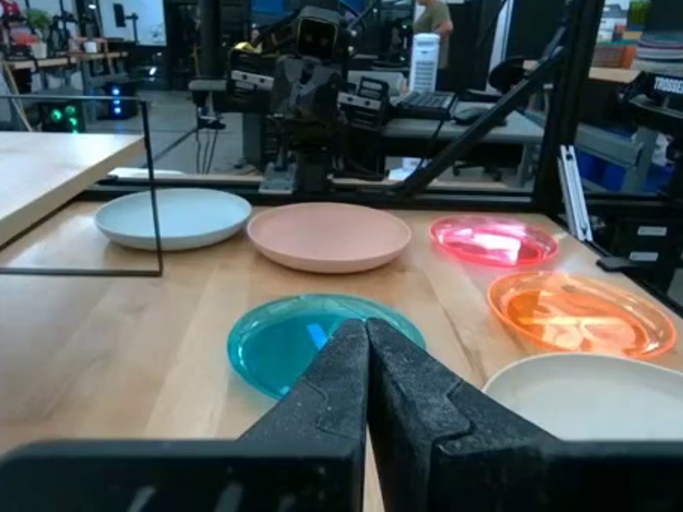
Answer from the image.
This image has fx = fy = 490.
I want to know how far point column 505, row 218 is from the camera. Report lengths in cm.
about 71.2 cm
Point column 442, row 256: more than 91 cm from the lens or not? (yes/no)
no
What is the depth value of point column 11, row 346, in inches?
about 14.9 in
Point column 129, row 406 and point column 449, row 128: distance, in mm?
about 914 mm
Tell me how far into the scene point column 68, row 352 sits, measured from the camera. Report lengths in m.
about 0.375 m
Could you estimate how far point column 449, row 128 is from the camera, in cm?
about 106.5 cm
